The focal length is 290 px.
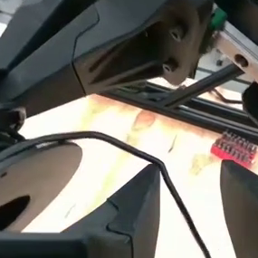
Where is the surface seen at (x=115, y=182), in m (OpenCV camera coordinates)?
(-0.018, 0.075, 0.420)

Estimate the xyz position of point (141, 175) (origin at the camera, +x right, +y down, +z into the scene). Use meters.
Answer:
(0.004, 0.014, 0.092)

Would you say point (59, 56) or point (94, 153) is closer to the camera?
point (59, 56)

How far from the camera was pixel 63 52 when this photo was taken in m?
0.098

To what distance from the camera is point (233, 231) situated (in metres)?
0.090

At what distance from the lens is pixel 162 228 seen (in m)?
0.365

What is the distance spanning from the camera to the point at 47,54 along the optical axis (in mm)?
99

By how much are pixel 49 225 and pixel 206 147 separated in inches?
10.97

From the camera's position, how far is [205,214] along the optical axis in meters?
0.386

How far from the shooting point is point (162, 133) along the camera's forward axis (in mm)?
515

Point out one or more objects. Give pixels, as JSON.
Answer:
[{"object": "wire", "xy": [175, 197]}]

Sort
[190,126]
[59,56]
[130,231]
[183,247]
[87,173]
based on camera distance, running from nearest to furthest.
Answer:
1. [130,231]
2. [59,56]
3. [183,247]
4. [87,173]
5. [190,126]

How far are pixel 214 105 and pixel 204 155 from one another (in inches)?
5.41

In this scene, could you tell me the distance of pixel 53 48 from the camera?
0.099 m

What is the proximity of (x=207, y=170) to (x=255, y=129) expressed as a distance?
14.9 cm

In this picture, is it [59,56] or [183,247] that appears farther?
[183,247]

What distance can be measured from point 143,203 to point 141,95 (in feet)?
1.675

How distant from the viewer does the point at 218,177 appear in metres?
0.442
